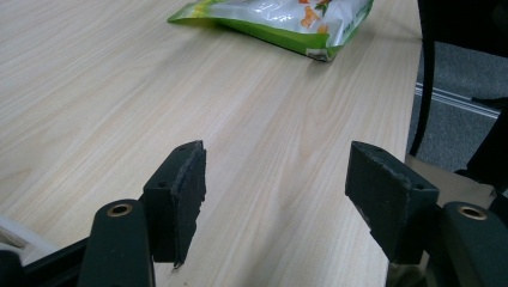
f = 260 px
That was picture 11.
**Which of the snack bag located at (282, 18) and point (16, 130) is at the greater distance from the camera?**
The snack bag located at (282, 18) is more distant.

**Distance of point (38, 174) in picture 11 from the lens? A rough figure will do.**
It's roughly 18 centimeters from the lens.

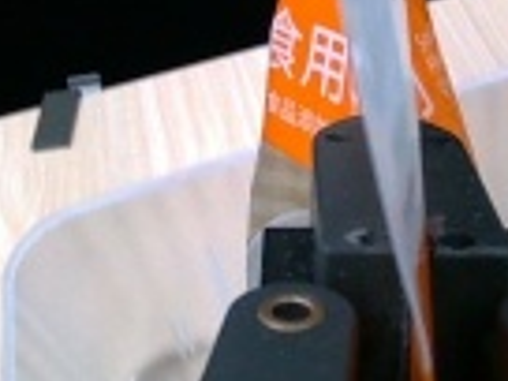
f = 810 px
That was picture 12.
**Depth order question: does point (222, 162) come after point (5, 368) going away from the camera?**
Yes

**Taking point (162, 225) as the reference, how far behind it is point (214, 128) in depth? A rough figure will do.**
About 13 centimeters further away.

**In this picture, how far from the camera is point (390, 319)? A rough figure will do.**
Approximately 8 centimeters.

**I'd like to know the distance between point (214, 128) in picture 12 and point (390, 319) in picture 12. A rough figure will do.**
Best guess: 36 centimeters.

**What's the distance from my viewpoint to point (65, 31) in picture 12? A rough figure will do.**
The camera is 104 centimeters from point (65, 31) in picture 12.

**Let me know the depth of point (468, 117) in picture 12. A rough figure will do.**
It's roughly 31 centimeters from the lens.

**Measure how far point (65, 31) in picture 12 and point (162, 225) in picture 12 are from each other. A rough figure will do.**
Somewhere around 79 centimeters.

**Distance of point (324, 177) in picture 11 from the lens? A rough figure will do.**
Roughly 18 centimeters from the viewpoint.

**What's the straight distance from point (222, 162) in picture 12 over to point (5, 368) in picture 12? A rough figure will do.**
Around 10 centimeters.

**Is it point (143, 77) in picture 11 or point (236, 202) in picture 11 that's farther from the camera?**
The farther one is point (143, 77) in picture 11.

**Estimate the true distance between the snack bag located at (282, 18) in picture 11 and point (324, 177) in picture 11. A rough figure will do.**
17 centimeters or so.

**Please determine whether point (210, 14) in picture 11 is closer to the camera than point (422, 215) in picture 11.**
No

